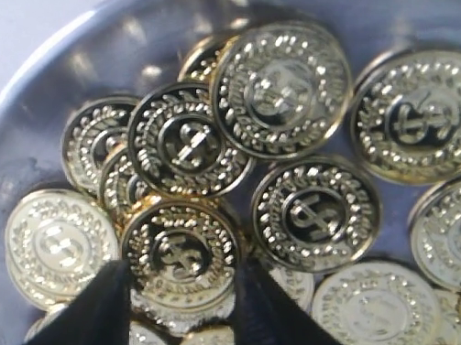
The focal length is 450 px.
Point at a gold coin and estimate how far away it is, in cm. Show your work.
Pixel: (415, 107)
Opposite edges: (414, 48), (414, 183)
Size in the image = 183 - 48 = 135 px
Actual size ~ 3.2 cm
Distance from the camera = focal length * actual size / size in the image = 450 * 3.2 / 135 = 10.7 cm
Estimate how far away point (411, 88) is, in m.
0.104
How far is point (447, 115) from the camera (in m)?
0.104
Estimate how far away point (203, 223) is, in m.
0.120
